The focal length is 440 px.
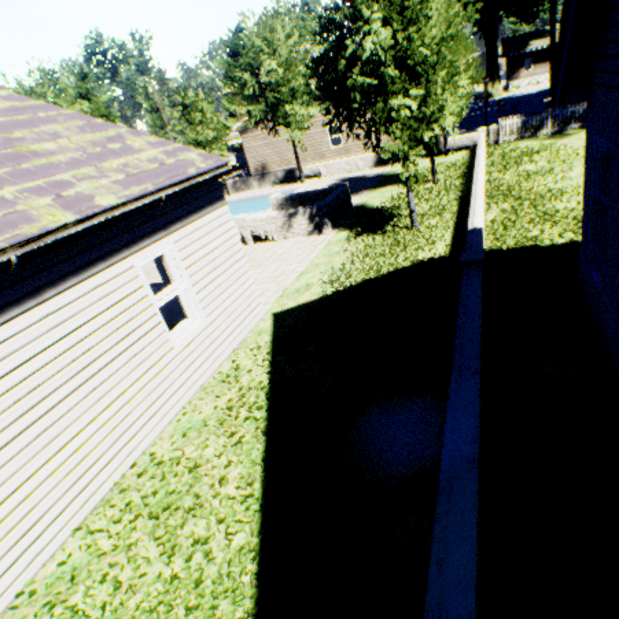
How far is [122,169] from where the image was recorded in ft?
24.6

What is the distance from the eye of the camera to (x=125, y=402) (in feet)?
22.3

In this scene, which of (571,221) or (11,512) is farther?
(571,221)

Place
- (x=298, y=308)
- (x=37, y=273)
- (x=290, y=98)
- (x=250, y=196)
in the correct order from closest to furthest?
1. (x=37, y=273)
2. (x=298, y=308)
3. (x=290, y=98)
4. (x=250, y=196)

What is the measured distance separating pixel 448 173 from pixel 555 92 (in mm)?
14545

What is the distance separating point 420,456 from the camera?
5.31m

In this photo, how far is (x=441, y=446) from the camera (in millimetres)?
5356

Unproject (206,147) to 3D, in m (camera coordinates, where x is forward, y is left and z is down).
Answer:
(29.50, 6.34, -10.15)

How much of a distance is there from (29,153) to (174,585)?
240 inches

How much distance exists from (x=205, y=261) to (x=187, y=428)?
327 cm

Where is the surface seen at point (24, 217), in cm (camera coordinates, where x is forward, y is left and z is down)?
(573, 337, -107)

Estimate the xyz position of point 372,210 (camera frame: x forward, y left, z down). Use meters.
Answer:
(17.76, -2.61, -3.92)

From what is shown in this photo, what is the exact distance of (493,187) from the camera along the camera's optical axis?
16416 millimetres

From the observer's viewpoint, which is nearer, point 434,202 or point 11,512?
point 11,512

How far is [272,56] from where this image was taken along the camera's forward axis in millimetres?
25823

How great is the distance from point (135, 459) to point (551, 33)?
2030 inches

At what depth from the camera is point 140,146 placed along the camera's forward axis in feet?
27.5

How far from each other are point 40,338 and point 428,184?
17.4m

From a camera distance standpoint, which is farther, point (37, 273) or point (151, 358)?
point (151, 358)

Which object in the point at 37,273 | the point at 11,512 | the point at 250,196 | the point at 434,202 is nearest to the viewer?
the point at 11,512

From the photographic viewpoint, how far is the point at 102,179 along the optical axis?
23.2 ft

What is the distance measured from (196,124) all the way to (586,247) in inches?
1049

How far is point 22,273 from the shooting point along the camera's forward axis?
566cm
